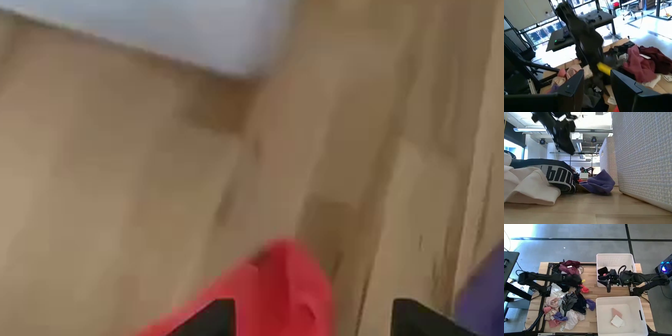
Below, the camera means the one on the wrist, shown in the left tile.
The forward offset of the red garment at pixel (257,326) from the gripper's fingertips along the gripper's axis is 104 mm.
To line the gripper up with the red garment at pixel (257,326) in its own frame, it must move 61 mm down.
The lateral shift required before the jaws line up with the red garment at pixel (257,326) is 18 mm left.
